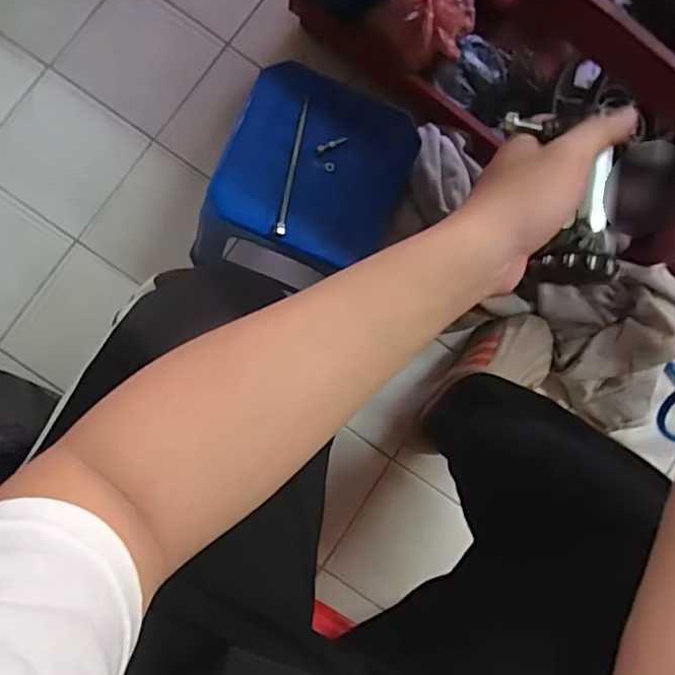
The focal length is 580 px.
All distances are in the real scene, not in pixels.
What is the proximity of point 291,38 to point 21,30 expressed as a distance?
44.3 centimetres

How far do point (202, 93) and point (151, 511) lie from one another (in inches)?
32.37

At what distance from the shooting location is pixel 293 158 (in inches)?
26.85

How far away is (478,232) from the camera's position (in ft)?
1.08

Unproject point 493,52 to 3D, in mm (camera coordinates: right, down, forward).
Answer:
(235, -431, 886)

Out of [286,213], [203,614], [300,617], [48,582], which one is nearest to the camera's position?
[48,582]

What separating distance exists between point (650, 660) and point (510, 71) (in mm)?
838

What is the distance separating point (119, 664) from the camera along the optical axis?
23.2 centimetres

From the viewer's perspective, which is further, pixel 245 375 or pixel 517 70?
pixel 517 70

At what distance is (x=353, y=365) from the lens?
30.7 cm

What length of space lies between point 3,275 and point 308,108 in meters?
0.54

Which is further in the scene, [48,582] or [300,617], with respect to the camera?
[300,617]

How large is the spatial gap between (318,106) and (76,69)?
1.639 feet

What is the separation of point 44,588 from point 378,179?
0.58 meters

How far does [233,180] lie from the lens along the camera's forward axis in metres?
0.67

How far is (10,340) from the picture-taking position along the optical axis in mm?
869

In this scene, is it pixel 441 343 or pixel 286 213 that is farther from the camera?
pixel 441 343

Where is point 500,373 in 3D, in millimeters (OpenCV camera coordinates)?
(239, 52, 872)

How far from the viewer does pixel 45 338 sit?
0.88 meters

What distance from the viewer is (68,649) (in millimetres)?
196

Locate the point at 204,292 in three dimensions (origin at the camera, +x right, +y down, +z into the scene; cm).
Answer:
(-17.5, -5.9, 75.4)

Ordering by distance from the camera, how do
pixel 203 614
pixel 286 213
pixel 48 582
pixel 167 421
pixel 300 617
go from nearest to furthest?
pixel 48 582 → pixel 167 421 → pixel 203 614 → pixel 300 617 → pixel 286 213

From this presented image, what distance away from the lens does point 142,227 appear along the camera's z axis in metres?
0.89
